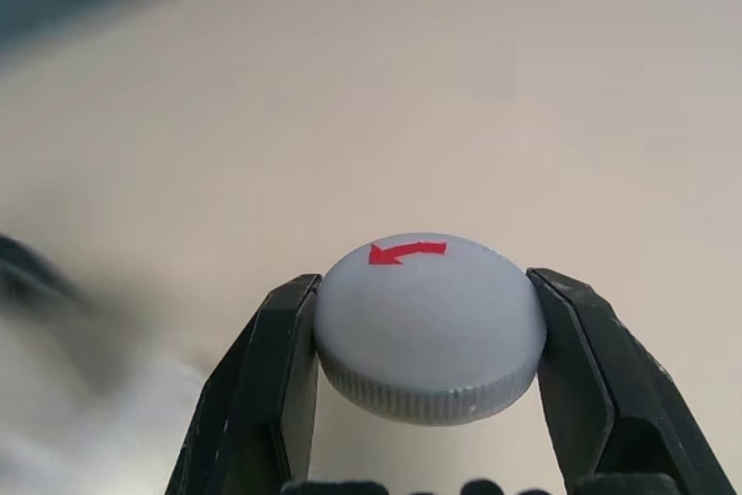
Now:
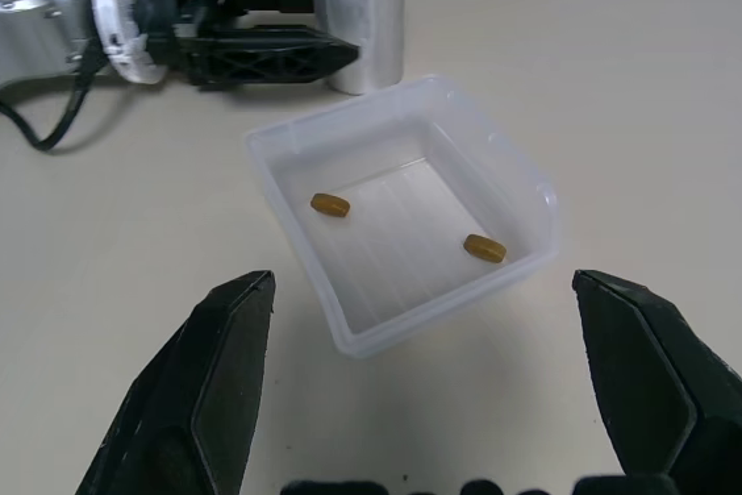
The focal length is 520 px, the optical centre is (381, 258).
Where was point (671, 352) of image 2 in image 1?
on the gripper
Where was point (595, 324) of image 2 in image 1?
on the gripper
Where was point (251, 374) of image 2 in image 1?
on the gripper
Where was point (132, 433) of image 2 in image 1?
on the gripper
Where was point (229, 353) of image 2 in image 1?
on the gripper
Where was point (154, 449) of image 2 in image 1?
on the gripper
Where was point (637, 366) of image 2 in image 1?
on the gripper
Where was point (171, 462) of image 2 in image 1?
on the gripper
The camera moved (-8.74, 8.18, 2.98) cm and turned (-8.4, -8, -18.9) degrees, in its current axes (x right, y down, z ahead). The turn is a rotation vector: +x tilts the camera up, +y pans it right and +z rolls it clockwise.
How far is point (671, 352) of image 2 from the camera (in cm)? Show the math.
In image 1: it moves with the camera, so can't triangulate
Depth by eye: about 8.6 cm
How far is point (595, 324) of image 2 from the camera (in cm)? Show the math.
In image 1: it moves with the camera, so can't triangulate
Depth by eye: about 11.2 cm
